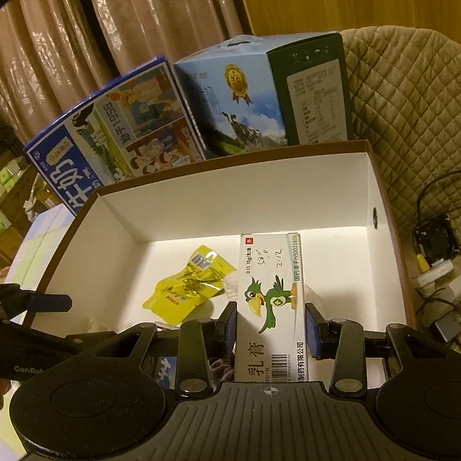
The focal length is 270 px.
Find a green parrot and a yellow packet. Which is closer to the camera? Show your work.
Green parrot: pixel (276, 296), depth ≈ 13.7 cm
Yellow packet: pixel (185, 290), depth ≈ 28.4 cm
Depths: 13.7 < 28.4
Closer to the camera: green parrot
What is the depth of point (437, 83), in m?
0.359
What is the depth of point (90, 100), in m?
0.287
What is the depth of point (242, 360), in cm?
12.0
